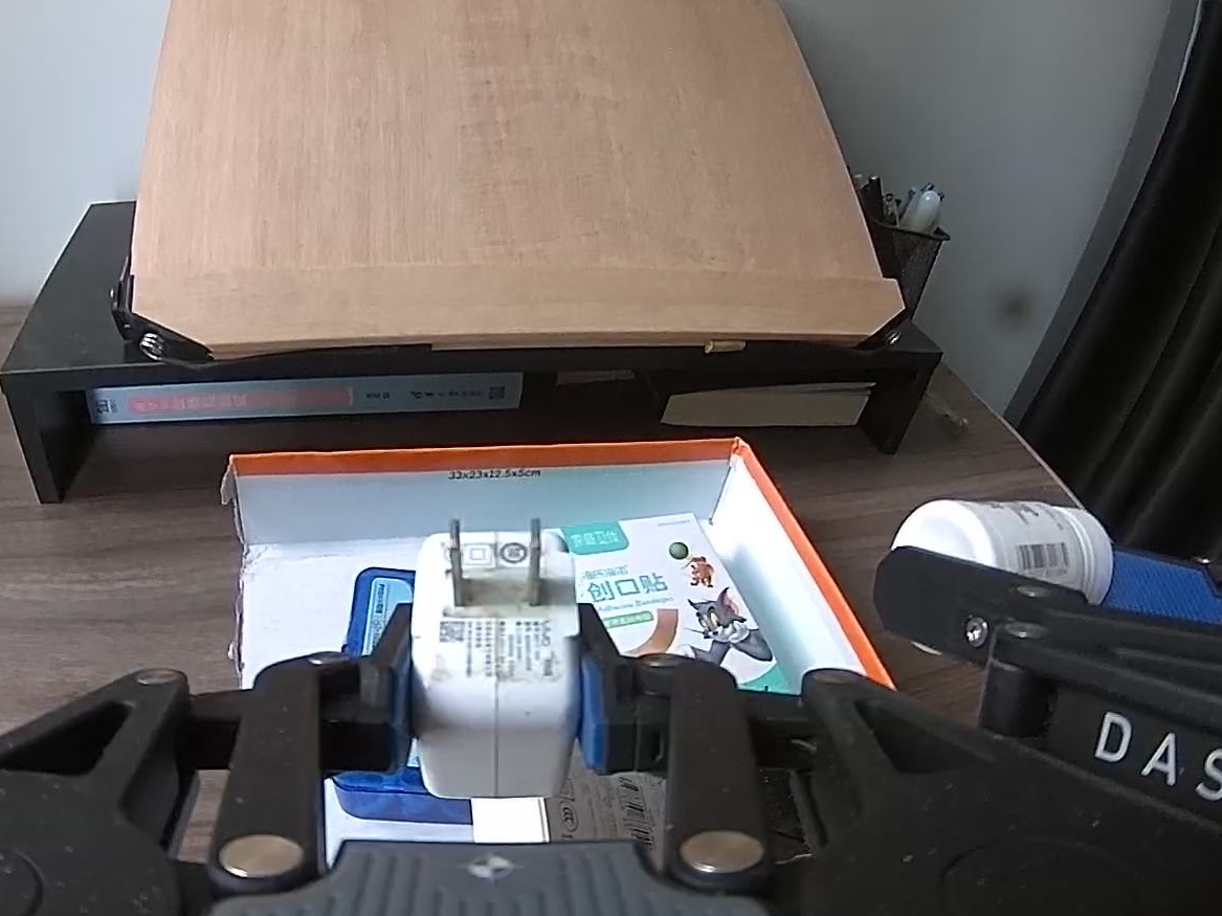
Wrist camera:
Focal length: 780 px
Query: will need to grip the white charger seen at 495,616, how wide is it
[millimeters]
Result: About 25 millimeters across.
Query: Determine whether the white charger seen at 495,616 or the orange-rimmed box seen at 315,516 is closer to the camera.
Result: Going with the white charger.
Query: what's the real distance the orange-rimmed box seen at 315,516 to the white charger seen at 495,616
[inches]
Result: Estimated: 8 inches.
